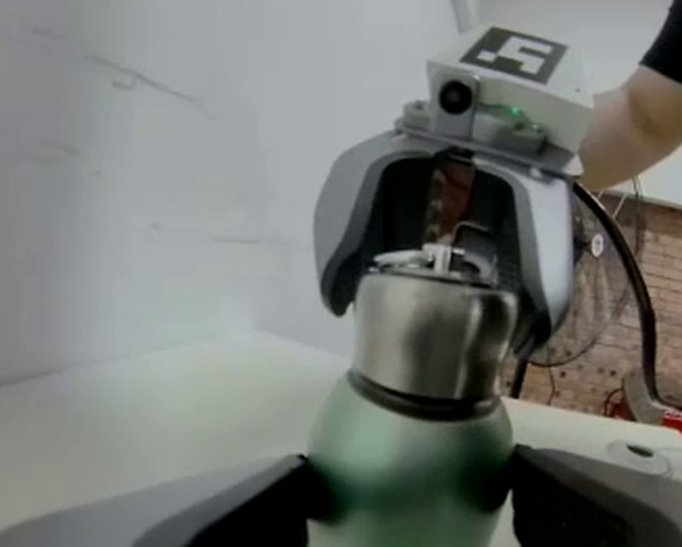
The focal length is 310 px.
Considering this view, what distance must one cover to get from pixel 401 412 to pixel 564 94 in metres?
0.168

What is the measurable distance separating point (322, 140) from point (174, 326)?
0.391 metres

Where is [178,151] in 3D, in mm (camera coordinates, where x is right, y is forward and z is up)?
(-179, 329, 134)

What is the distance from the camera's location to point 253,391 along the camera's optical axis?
0.943ft

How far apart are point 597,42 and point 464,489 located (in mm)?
1961

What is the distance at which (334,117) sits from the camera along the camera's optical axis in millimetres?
573

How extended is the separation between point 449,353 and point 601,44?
6.331ft

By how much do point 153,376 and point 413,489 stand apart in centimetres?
28.9

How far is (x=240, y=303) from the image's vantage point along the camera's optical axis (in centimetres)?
44.8

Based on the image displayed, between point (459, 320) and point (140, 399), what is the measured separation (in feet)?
0.896

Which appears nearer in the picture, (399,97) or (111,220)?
(111,220)

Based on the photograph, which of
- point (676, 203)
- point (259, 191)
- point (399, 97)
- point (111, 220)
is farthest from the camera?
point (676, 203)

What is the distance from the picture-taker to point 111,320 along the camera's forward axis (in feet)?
0.948

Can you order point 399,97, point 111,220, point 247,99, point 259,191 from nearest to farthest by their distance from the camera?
point 111,220
point 247,99
point 259,191
point 399,97

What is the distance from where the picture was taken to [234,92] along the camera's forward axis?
0.376 metres

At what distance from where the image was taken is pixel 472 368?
84 millimetres

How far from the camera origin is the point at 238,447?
0.202 metres

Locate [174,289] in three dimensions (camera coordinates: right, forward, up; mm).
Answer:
(-193, 352, -15)

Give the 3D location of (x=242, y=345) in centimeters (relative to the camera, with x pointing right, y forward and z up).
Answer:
(-12.8, 40.0, -9.1)

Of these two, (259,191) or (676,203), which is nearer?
(259,191)

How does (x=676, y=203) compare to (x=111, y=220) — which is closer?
(x=111, y=220)

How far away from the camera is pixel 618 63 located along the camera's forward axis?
1.014 meters

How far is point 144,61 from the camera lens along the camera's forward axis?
0.269 metres
